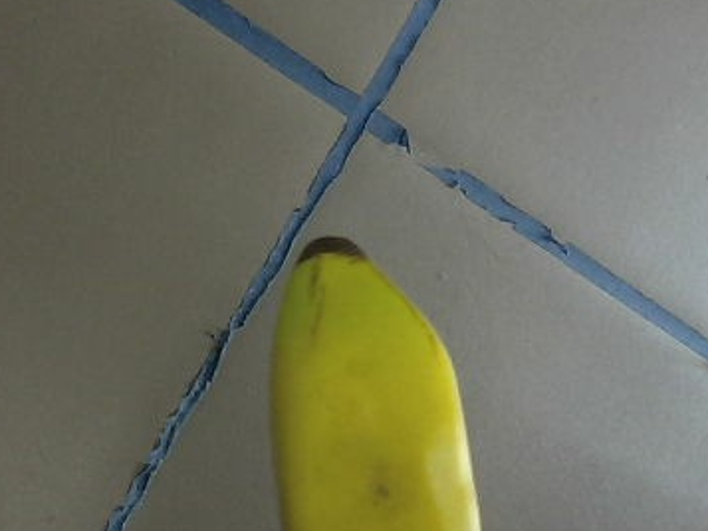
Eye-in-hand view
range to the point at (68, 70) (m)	0.32
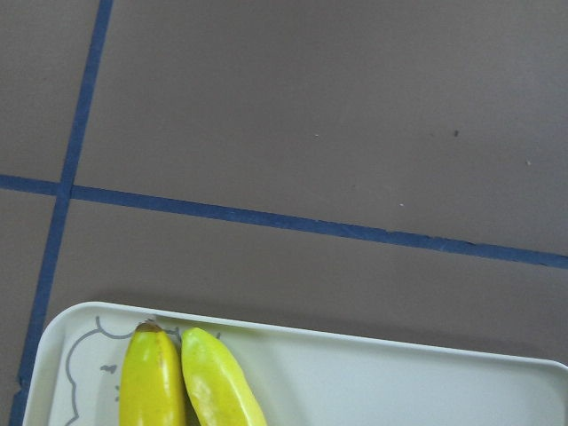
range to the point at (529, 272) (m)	0.31
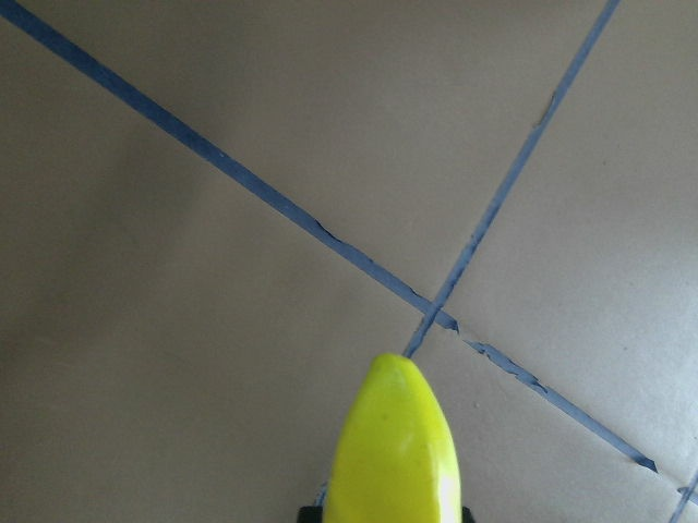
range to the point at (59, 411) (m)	0.29
